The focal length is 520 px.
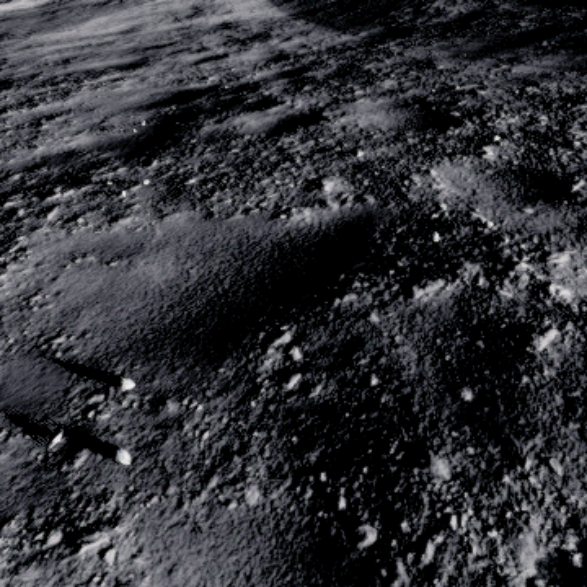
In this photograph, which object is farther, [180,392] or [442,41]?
[442,41]

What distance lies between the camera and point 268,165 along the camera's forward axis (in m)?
3.38

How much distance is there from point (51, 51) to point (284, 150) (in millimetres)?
7888

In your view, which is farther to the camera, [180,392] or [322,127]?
[322,127]

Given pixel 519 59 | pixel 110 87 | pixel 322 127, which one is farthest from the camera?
pixel 110 87

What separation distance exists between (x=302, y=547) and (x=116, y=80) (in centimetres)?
672

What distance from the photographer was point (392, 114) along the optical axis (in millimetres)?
4223

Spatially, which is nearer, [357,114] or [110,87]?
[357,114]

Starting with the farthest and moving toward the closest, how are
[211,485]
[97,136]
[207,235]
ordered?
[97,136] → [207,235] → [211,485]

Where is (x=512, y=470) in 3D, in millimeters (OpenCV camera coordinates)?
(518, 430, 1409)

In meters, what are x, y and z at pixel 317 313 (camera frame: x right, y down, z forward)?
(0.07, 0.07, 1.97)

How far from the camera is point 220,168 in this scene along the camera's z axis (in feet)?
11.1

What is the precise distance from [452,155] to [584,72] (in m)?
2.45

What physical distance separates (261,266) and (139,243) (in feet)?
2.23

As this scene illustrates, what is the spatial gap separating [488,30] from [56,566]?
317 inches

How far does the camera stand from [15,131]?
182 inches

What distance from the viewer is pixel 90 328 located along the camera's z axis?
1.92m

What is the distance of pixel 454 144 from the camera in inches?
137

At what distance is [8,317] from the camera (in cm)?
200

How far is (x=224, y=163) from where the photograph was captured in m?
3.48

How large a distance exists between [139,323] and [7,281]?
82 centimetres

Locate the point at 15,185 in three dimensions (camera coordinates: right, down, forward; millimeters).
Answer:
(-1988, -778, 3419)

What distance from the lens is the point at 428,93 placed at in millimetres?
4741
